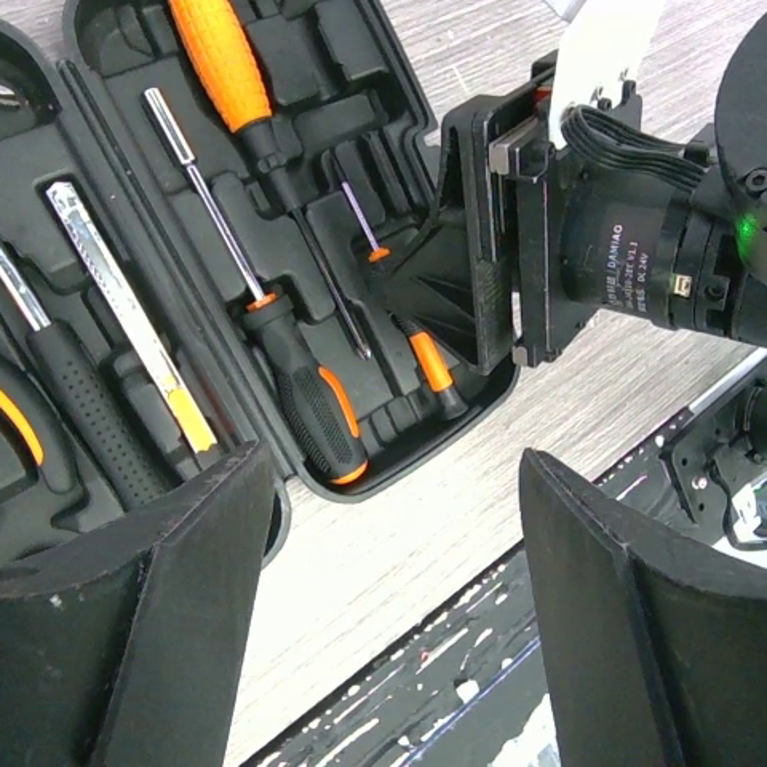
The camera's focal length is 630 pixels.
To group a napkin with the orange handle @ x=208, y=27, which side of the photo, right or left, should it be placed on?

left

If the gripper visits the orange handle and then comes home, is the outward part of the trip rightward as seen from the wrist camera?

no

